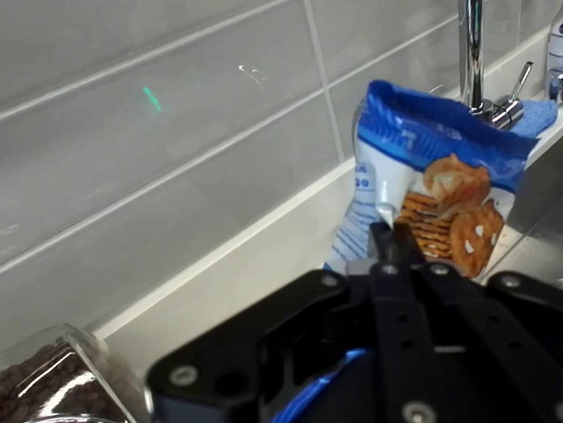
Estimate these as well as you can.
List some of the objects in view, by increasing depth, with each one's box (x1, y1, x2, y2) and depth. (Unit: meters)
1. chrome faucet: [459, 0, 533, 130]; 0.639 m
2. blue cloth: [511, 100, 558, 138]; 0.699 m

